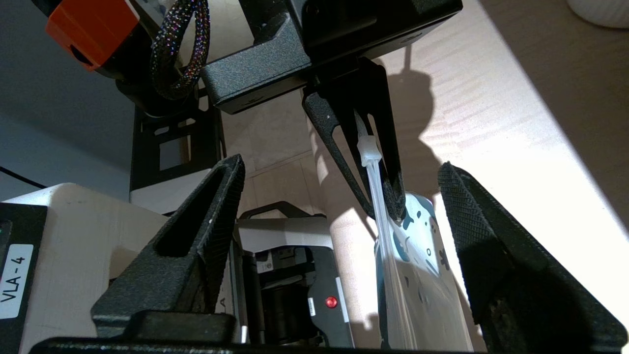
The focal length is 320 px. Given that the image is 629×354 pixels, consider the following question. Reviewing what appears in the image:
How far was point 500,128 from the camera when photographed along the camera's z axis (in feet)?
0.895

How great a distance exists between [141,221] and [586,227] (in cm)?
35.5

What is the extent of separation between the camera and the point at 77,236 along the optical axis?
22.0 centimetres

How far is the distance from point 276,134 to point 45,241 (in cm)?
118.0

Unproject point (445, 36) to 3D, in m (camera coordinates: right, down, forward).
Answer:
(0.136, -0.150, 0.335)

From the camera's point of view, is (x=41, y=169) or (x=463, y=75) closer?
(x=463, y=75)

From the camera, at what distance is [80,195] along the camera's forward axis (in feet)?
0.756

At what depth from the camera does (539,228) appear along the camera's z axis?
0.752ft

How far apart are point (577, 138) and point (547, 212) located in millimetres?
69

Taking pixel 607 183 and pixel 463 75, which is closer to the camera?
pixel 607 183

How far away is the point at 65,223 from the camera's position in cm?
21.3

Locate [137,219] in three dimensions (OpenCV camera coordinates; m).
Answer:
(-0.161, 0.038, 0.283)

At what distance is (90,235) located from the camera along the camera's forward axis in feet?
0.752

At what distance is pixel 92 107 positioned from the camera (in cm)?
87.6

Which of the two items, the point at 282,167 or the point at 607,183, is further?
the point at 282,167

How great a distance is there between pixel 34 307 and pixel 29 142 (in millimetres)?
855

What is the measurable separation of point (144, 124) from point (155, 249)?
55.5 centimetres

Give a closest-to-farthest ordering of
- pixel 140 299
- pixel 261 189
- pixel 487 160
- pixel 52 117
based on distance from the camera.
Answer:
pixel 140 299 < pixel 487 160 < pixel 52 117 < pixel 261 189

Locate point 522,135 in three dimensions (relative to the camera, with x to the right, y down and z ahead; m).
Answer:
(0.172, -0.035, 0.264)

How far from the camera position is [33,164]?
82.0 centimetres

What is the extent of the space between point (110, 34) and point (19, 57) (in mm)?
562

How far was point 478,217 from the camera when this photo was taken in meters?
0.094

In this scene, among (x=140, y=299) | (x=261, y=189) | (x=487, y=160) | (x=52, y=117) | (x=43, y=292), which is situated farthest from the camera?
(x=261, y=189)
